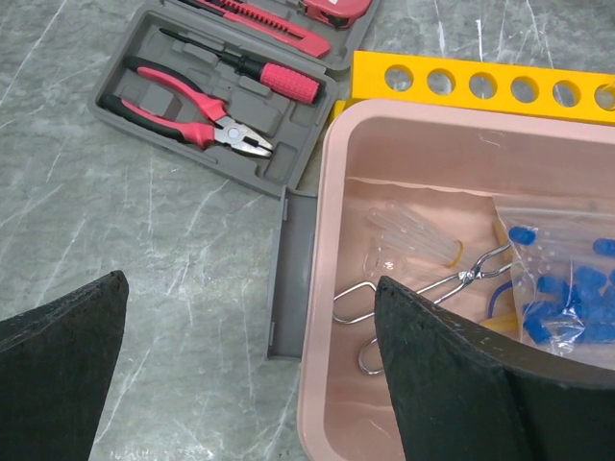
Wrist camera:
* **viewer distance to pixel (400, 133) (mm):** 267
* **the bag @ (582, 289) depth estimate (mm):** 312
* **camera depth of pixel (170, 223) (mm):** 366
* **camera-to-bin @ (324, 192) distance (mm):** 238
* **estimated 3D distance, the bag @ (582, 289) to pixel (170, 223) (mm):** 327
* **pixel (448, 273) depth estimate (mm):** 389
